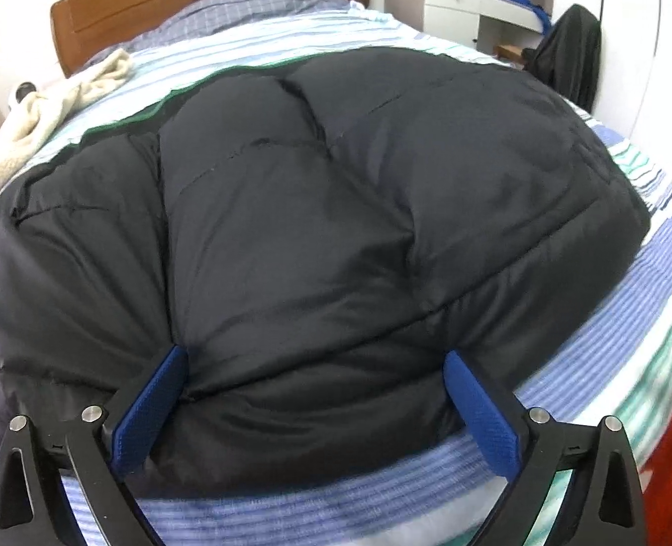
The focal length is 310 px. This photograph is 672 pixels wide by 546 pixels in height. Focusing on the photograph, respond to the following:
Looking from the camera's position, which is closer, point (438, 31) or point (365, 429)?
point (365, 429)

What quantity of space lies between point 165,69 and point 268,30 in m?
0.408

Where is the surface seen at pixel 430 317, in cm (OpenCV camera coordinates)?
(3.2, 1.5, 10.2)

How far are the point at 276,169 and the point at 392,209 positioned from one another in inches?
1.82

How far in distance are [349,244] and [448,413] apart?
0.069m

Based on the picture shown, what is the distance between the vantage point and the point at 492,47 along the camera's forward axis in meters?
1.399

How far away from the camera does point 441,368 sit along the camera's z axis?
101 millimetres

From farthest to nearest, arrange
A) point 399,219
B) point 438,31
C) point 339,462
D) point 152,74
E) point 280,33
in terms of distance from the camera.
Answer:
point 438,31 → point 280,33 → point 152,74 → point 399,219 → point 339,462

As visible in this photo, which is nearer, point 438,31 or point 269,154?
point 269,154

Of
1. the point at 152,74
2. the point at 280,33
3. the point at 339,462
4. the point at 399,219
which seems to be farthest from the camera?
the point at 280,33

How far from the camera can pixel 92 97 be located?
1.569 feet

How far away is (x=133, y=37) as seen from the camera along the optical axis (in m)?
0.964

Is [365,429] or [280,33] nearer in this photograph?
[365,429]

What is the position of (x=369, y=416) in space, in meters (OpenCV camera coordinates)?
(0.012, 0.048, 0.094)

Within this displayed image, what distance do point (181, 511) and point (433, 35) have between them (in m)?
1.933

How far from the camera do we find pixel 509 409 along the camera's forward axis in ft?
0.217

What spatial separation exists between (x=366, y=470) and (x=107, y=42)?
6.352 ft

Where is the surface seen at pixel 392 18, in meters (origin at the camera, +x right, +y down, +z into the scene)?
(0.243, -0.983, 0.872)

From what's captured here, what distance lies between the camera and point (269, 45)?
625 millimetres

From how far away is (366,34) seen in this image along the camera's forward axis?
67.5 centimetres

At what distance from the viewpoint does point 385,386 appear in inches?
3.82

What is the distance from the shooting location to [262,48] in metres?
0.611

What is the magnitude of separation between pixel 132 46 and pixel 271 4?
74.1 centimetres
